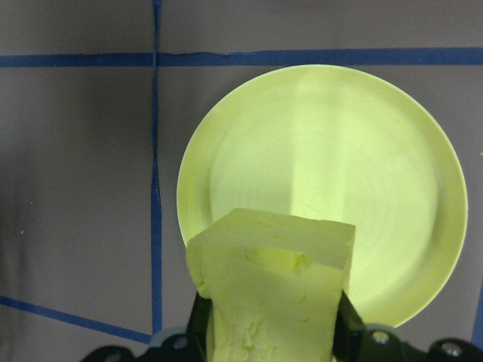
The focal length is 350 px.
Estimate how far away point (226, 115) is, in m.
0.245
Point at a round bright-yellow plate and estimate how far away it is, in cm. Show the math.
Pixel: (327, 142)
Endpoints: (199, 124), (463, 239)
Span in the image = √((463 - 199)² + (239 - 124)²) = 288 px
True span ≈ 18.4 cm
Depth = focal length · true span / span in the image = 350 · 18.4 / 288 = 22.4 cm
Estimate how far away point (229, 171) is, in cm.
25.7
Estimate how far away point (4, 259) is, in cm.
35.5
